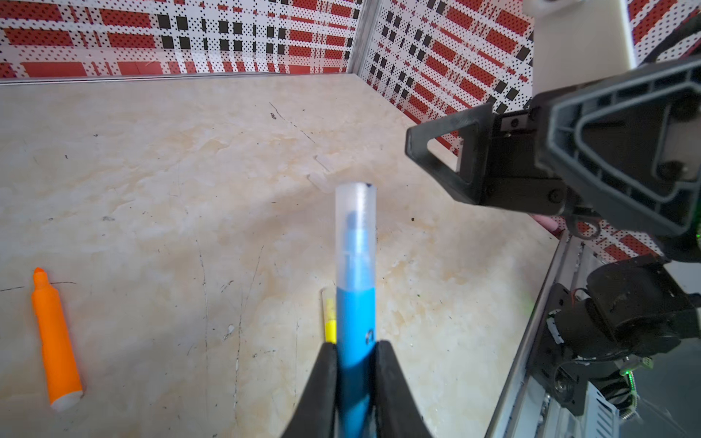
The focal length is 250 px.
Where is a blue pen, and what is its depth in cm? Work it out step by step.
Location: (356, 195)
Opposite edges: (337, 310), (375, 310)
Size in pixels = 375 - 337 = 38 px
Real size: about 1.3 cm
Depth = focal length * real size / size in pixels = 250 * 1.3 / 38 = 8.6 cm
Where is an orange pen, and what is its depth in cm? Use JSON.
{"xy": [64, 385], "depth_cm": 17.7}
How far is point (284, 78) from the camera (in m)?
0.613
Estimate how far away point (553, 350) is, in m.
0.339
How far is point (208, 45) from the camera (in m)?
0.536
